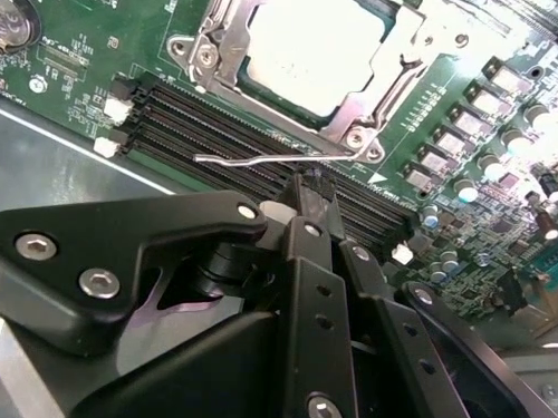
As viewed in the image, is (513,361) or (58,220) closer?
(58,220)

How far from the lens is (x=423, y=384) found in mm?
78

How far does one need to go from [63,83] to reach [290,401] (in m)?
0.19

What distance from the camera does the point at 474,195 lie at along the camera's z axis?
196 millimetres

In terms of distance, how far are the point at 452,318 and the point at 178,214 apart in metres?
0.07

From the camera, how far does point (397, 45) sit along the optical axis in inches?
6.45

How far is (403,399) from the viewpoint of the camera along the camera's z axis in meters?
0.08

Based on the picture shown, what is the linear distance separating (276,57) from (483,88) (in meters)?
0.08

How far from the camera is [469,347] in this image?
105 millimetres

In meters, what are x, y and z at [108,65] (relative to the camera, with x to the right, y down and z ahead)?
(-0.073, -0.061, 0.189)

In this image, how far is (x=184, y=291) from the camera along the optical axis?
109 mm

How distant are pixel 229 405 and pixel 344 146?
146 millimetres

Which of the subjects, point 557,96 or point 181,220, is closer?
point 181,220

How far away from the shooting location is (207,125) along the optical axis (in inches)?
7.82

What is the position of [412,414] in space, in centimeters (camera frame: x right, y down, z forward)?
(2.3, 3.5, 7.4)

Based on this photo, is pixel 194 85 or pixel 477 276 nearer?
pixel 194 85

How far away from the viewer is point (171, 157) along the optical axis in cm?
20.9
